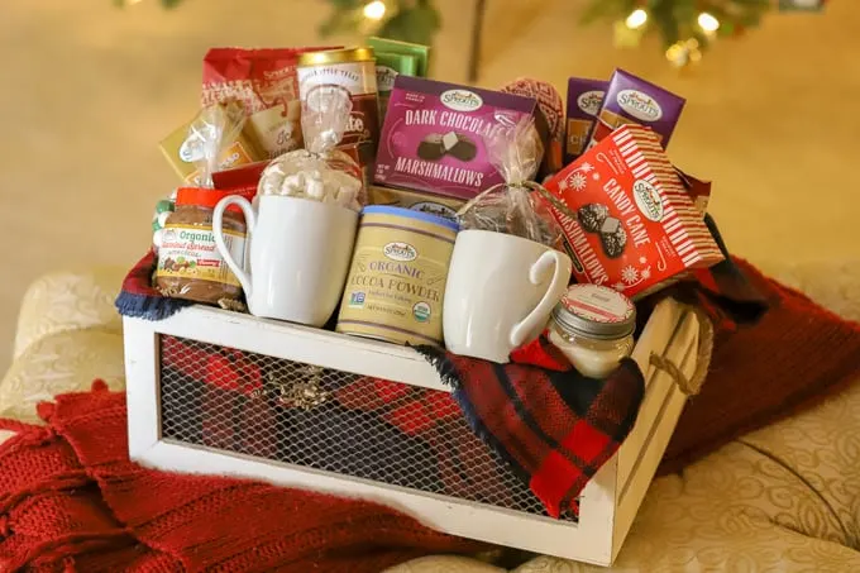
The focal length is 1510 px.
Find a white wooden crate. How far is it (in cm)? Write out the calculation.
Location: (407, 366)
Edges: (129, 386), (655, 467)
Apparent size = √((655 − 129)² + (467 − 386)²) = 532 px
Physical size ≈ 45.5 cm
Depth = focal length × physical size / apparent size = 1510 × 45.5 / 532 = 129.1 cm
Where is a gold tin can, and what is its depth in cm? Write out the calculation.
Location: (397, 276)
Edges: (383, 339), (414, 210)
Apparent size = √((414 − 383)² + (339 − 210)²) = 133 px
Physical size ≈ 11.1 cm
Depth = focal length × physical size / apparent size = 1510 × 11.1 / 133 = 126.0 cm
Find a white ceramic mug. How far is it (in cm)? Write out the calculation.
Location: (291, 256)
Edges: (234, 195), (333, 311)
Apparent size = √((333 − 234)² + (311 − 195)²) = 153 px
Physical size ≈ 12.8 cm
Depth = focal length × physical size / apparent size = 1510 × 12.8 / 153 = 126.3 cm
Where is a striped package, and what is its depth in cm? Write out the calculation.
Location: (629, 215)
Edges: (586, 152), (673, 276)
Apparent size = √((673 − 586)² + (276 − 152)²) = 151 px
Physical size ≈ 13.1 cm
Depth = focal length × physical size / apparent size = 1510 × 13.1 / 151 = 131.0 cm
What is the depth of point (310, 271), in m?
1.264
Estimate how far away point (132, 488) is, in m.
1.319
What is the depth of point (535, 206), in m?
1.298
